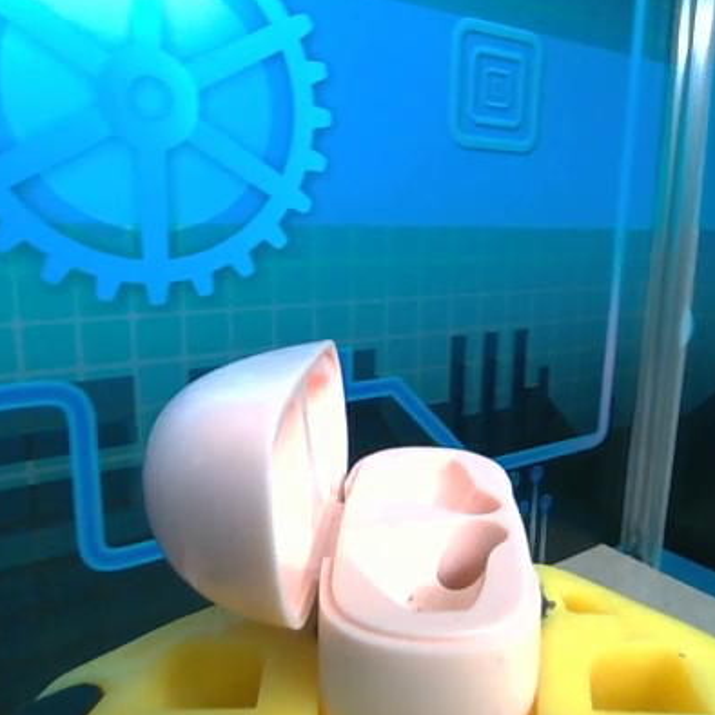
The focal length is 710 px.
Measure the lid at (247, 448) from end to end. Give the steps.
Actual span ~ 2.8 cm
Opposite edges: (220, 604), (265, 354)
Span in the image = sqrt((265 - 220)**2 + (604 - 354)**2) = 254 px
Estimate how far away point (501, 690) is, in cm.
6.5
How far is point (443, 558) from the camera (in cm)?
7.9
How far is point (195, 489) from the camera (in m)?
0.068
